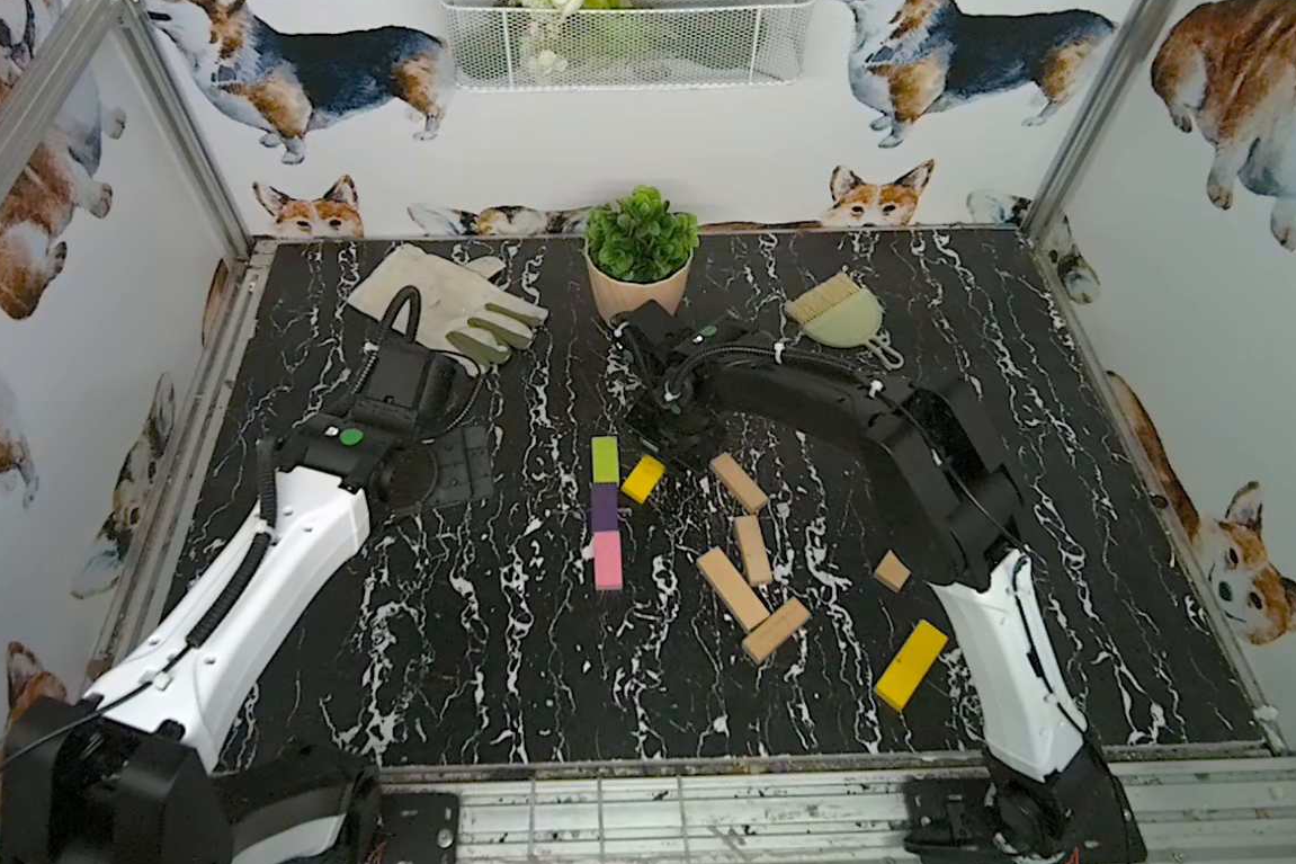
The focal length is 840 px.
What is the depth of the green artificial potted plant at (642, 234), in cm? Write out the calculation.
Edge pixels: (584, 234), (699, 234)
True span ~ 14.3 cm
Apparent span = 699 - 584 = 115 px
Distance from the camera = focal length * true span / apparent span = 840 * 14.3 / 115 = 104.5 cm
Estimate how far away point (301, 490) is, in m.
0.54
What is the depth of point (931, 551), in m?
0.58
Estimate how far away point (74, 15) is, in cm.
88.1
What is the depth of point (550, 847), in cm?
75.5
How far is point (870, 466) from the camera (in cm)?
57.1
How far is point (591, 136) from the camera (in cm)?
115.1
